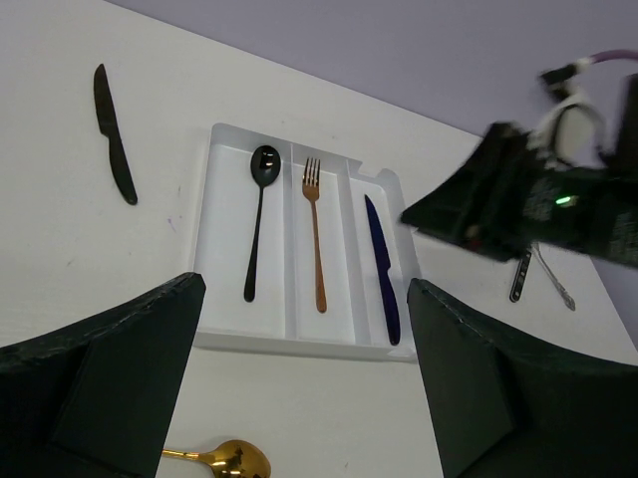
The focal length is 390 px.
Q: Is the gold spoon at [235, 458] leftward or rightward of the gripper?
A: left
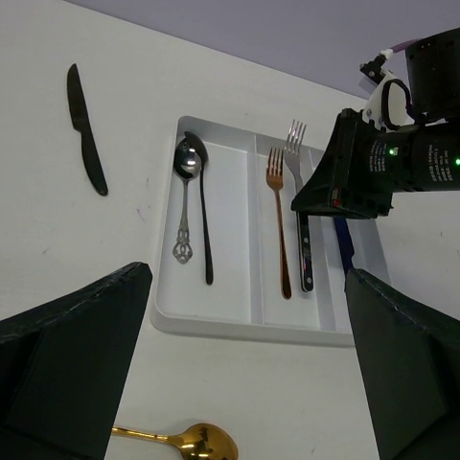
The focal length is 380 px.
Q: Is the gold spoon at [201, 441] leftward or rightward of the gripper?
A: left
